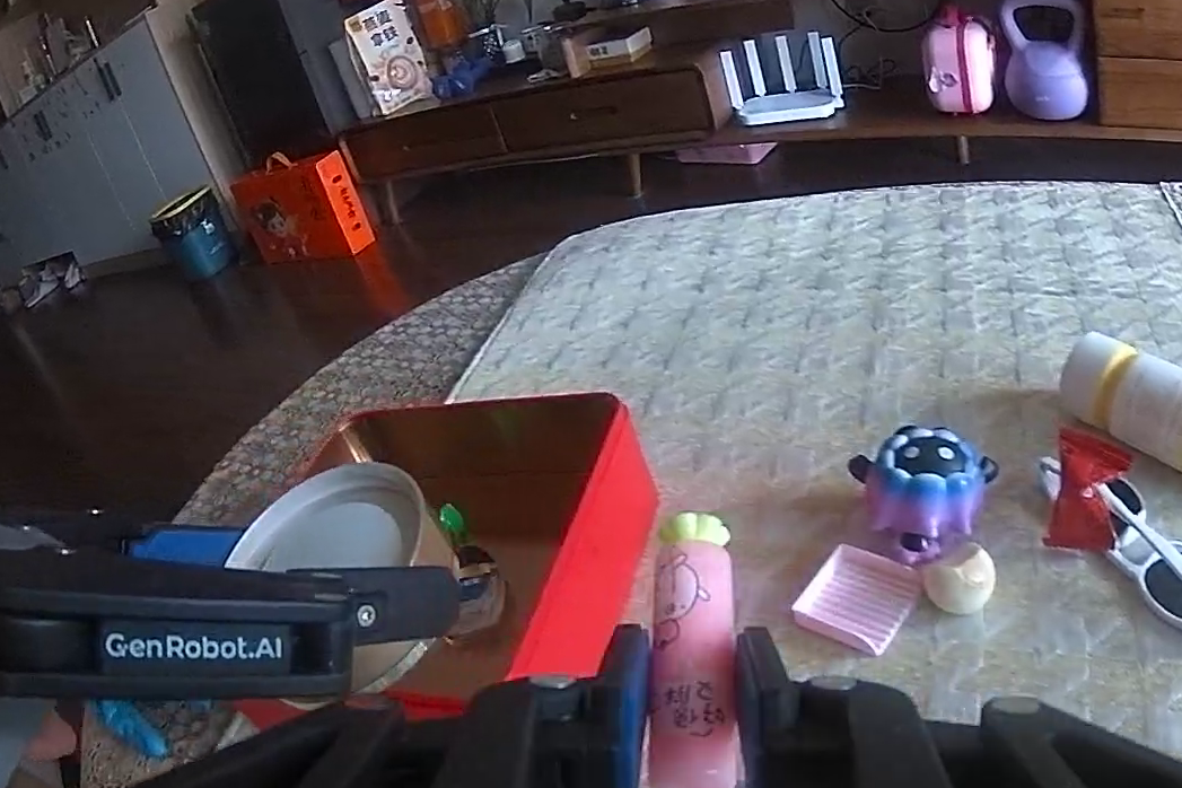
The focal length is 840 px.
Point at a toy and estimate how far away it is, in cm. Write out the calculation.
Pixel: (922, 480)
Edge pixels: (871, 523), (976, 451)
Apparent size = √((976 - 871)² + (523 - 451)²) = 127 px
True size ≈ 5.5 cm
Distance from the camera = focal length · true size / apparent size = 840 · 5.5 / 127 = 36.4 cm
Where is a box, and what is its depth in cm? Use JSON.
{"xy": [301, 210], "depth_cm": 221.2}
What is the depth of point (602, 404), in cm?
41.0
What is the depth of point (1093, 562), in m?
0.334
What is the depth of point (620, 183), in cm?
208.5
